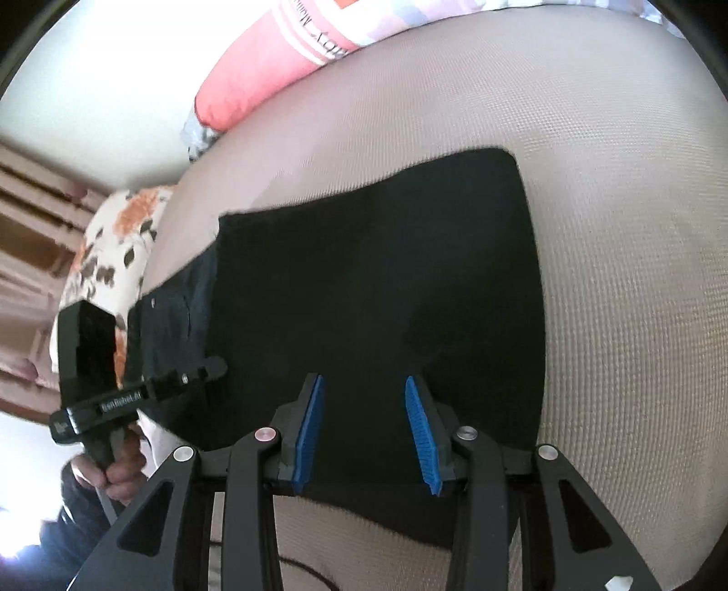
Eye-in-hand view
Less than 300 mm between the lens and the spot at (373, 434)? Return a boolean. True
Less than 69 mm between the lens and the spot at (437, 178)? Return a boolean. False
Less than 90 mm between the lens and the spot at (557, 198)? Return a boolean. False
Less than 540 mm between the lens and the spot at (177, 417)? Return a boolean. True
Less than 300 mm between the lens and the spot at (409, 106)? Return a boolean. True
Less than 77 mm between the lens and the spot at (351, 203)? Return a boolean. False
